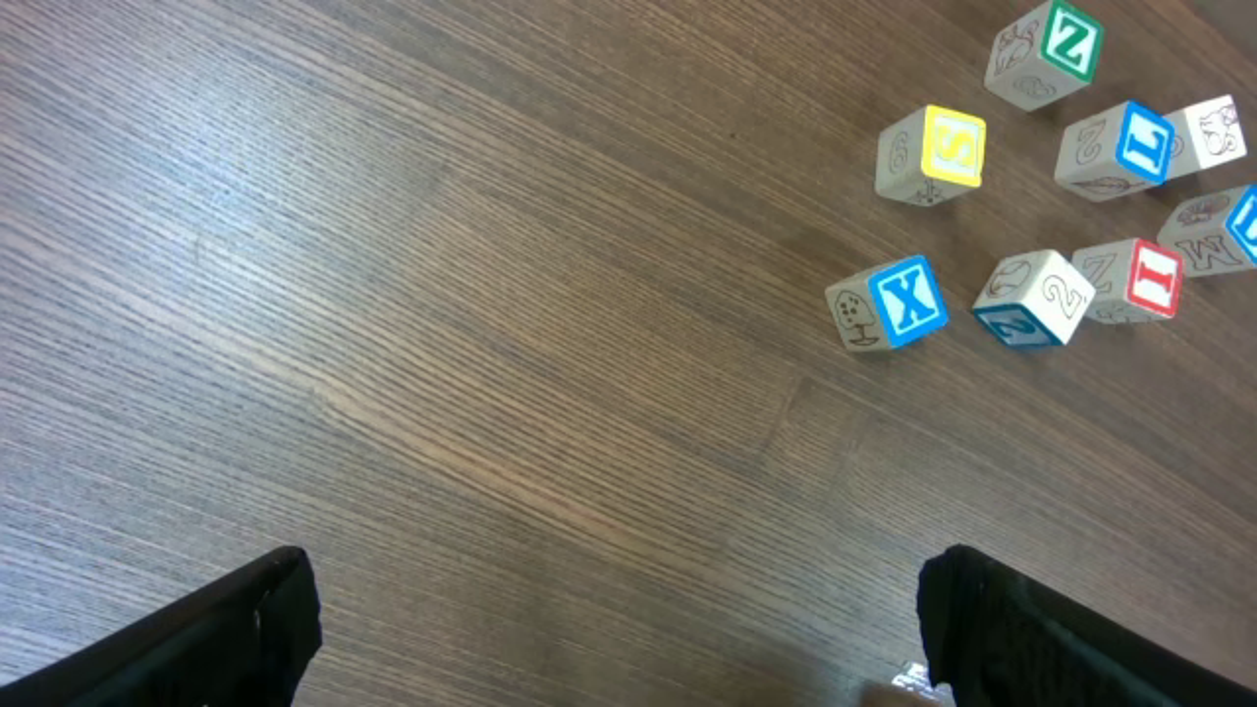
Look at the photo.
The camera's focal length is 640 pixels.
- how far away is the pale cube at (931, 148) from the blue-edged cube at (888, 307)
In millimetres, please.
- Roughly 70 mm.
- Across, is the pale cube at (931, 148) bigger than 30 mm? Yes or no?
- yes
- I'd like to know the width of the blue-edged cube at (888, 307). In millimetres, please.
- I'd say 41 mm.
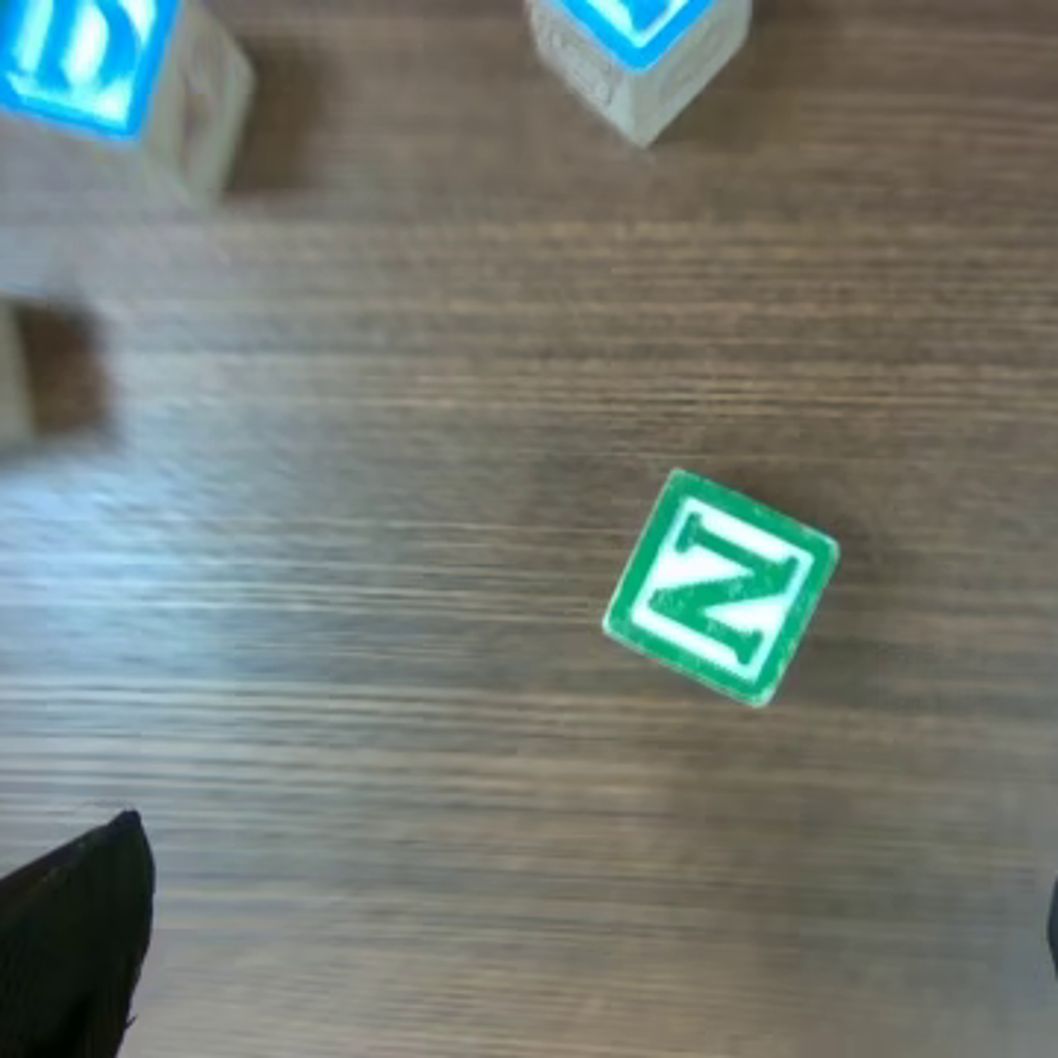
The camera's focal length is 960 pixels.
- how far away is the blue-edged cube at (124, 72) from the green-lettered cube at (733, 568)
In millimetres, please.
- Roughly 132 mm.
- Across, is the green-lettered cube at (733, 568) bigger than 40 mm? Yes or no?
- no
